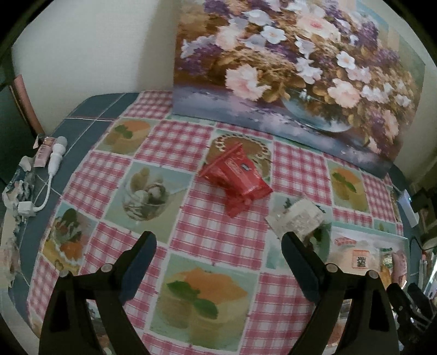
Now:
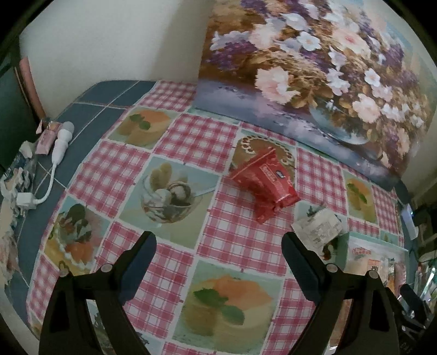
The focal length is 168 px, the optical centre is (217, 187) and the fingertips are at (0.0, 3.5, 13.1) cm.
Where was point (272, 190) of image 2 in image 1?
[238, 183]
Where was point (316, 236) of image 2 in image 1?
[292, 228]
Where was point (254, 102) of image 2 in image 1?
[227, 102]
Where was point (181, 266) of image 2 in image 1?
[156, 259]
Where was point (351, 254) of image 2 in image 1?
[334, 245]
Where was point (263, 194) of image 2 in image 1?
[231, 188]
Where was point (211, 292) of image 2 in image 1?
[183, 284]
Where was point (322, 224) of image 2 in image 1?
[299, 215]
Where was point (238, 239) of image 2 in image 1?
[210, 233]
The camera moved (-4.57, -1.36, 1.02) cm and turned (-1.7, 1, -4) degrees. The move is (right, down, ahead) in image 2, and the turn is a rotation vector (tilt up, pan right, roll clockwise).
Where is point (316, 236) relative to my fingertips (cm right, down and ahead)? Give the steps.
In image 1: (292, 228)
Lens distortion: too large to triangulate
Depth ≈ 20.4 cm
Right of the camera ≈ 14.1 cm
Down from the camera ≈ 7.1 cm
From the fingertips = (right, down, depth) - fingertips = (14.1, 7.1, 20.4) - (0.0, 3.5, 13.1) = (14.1, 3.6, 7.3) cm
Would closing now pinch that exact spot? no
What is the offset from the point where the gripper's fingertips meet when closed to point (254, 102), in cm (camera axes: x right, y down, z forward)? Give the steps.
In image 1: (227, 102)
Lens distortion: too large to triangulate
Depth ≈ 29.3 cm
Right of the camera ≈ 7.2 cm
Down from the camera ≈ -16.6 cm
From the fingertips = (right, down, depth) - fingertips = (7.2, -16.6, 29.3) - (0.0, 3.5, 13.1) = (7.2, -20.1, 16.2) cm
Would closing now pinch that exact spot? no
